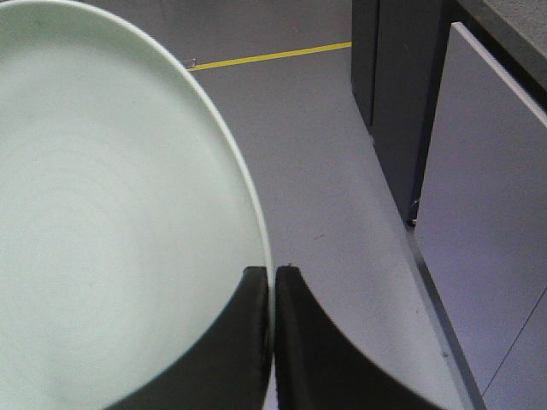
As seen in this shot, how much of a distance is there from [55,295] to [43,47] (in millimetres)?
94

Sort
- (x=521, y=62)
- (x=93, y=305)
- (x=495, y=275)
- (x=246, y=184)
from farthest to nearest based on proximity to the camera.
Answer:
(x=495, y=275)
(x=521, y=62)
(x=93, y=305)
(x=246, y=184)

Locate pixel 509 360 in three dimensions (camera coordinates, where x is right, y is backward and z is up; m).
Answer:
(0.437, -0.775, -0.313)

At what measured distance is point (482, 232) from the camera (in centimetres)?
80.9

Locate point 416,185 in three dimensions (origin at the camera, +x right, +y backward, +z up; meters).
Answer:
(0.427, -1.240, 0.013)

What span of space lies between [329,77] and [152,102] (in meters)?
2.070

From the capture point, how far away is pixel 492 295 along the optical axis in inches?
31.66

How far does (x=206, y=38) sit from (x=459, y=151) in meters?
2.139

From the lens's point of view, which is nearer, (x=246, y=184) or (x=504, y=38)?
(x=246, y=184)

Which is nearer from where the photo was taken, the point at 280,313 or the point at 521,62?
the point at 280,313

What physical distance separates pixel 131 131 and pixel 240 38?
2582 millimetres

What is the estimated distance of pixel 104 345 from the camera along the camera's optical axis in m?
0.160

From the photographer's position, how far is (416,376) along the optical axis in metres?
1.067

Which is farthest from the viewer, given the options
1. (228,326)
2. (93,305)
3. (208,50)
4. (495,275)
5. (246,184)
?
(208,50)

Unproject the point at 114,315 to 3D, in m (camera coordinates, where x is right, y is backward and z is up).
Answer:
(-0.059, -0.161, -0.048)

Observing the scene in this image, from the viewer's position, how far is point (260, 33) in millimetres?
2590

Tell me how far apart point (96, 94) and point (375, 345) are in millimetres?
1131

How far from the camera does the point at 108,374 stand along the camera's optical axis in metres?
0.157

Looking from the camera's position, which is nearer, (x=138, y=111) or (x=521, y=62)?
(x=138, y=111)

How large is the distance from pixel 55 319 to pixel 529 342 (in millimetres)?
761

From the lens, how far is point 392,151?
141.2 centimetres

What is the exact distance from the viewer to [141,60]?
153 millimetres

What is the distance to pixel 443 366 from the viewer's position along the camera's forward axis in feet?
3.527
